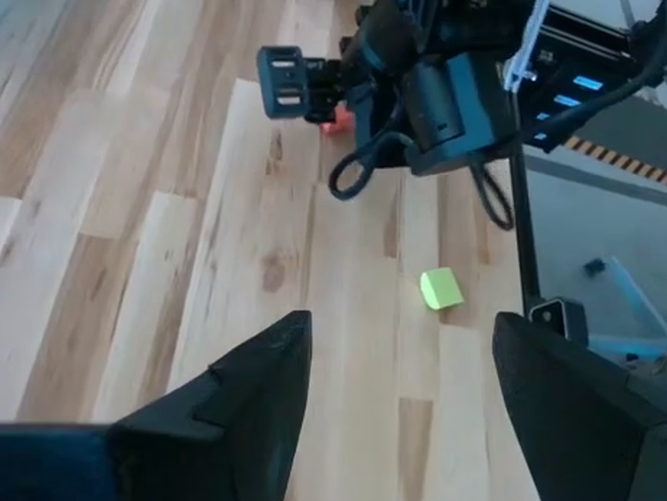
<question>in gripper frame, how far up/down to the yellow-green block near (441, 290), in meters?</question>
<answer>down by 0.120</answer>
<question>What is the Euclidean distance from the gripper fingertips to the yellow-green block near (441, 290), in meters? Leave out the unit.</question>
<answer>0.319</answer>
